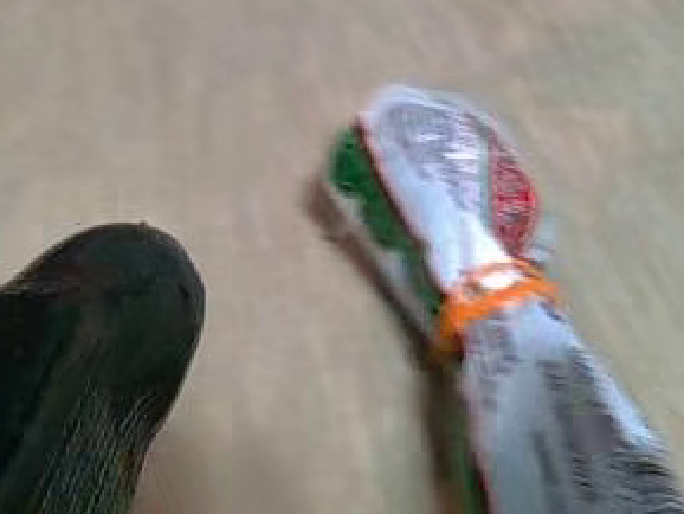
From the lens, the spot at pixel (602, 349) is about 8.3 inches away.
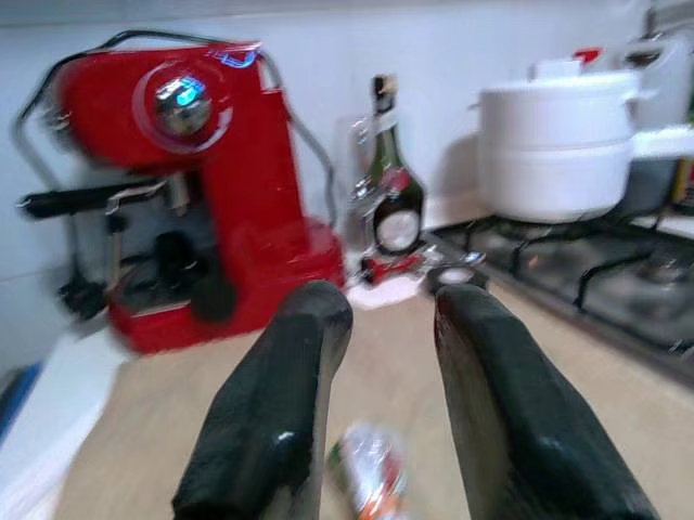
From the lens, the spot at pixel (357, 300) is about 20.5 inches away.
